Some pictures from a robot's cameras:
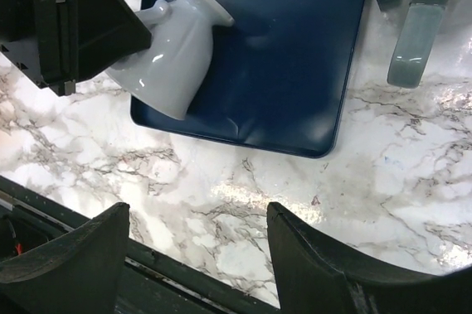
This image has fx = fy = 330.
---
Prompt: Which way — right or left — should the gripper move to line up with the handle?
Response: Right.

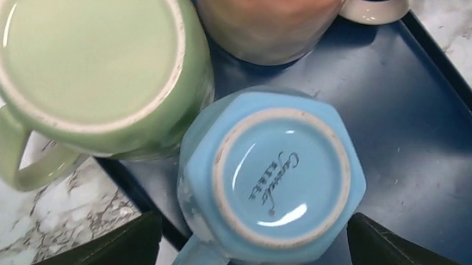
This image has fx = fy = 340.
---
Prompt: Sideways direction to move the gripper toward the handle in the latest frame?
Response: Left.

